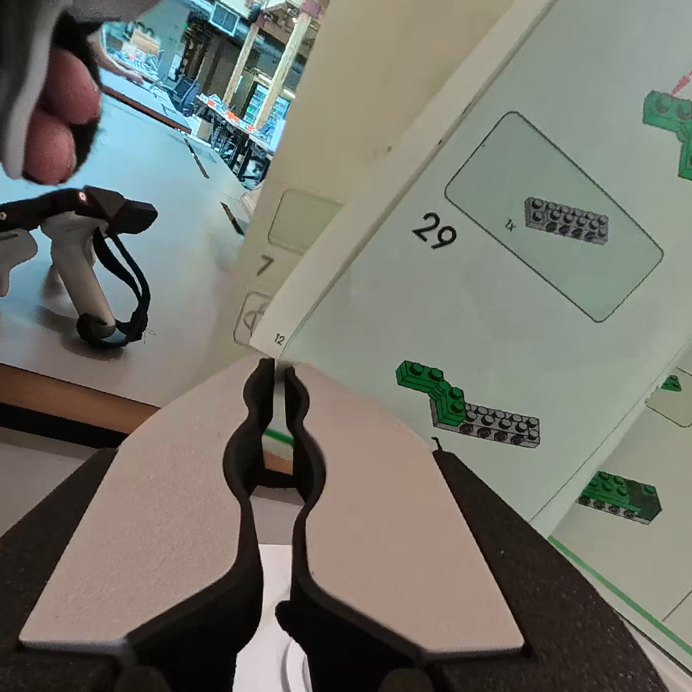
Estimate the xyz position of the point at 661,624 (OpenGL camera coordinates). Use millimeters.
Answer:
(113, -103, -193)

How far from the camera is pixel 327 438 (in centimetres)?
9.7

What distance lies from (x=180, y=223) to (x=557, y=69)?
34.53 inches

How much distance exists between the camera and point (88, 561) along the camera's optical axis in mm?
65

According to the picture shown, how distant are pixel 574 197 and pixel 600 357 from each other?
0.046 metres

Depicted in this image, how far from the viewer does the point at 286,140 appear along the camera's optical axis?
7.45 inches

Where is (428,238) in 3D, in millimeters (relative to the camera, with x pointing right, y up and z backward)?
(19, 25, -135)

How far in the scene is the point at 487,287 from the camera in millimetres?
141

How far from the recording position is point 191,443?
9.1cm

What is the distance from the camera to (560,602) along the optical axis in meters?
0.069

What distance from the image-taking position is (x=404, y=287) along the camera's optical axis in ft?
0.446

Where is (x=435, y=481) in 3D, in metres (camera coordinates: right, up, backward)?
(0.015, -0.024, -0.089)

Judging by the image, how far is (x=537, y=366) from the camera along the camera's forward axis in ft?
0.496

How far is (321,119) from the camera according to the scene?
0.185 meters
